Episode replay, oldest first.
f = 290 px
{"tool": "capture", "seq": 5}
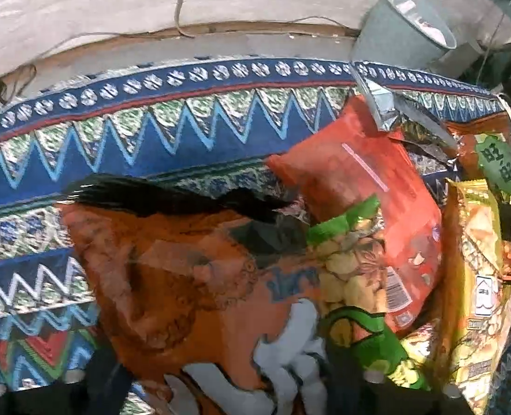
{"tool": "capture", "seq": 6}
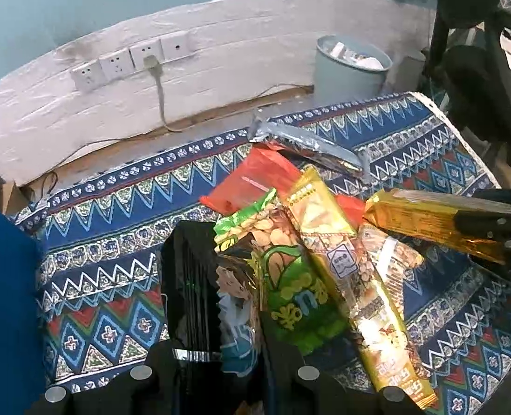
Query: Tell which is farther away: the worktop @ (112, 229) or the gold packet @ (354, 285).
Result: worktop
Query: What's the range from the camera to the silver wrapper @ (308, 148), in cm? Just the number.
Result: 30.8
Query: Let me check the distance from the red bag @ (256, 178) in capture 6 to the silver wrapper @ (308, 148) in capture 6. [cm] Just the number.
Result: 7.4
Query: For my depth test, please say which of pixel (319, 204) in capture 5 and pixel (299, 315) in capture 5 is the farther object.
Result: pixel (319, 204) in capture 5
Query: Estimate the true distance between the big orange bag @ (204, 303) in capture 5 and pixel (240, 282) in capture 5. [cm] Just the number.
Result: 1.2
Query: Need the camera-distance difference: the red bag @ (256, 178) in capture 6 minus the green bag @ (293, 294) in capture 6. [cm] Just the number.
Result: 8.1
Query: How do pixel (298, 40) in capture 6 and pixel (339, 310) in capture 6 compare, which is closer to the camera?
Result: pixel (339, 310) in capture 6
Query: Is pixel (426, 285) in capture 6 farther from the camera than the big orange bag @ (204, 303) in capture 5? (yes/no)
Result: yes
